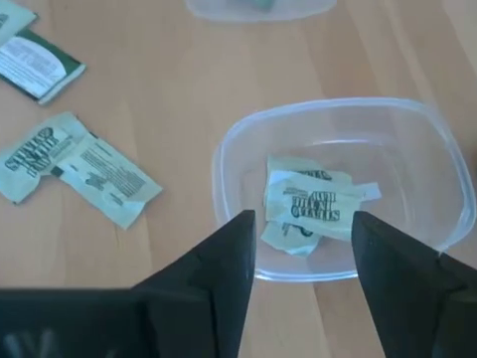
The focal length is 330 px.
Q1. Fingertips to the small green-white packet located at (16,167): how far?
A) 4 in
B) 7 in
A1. B)

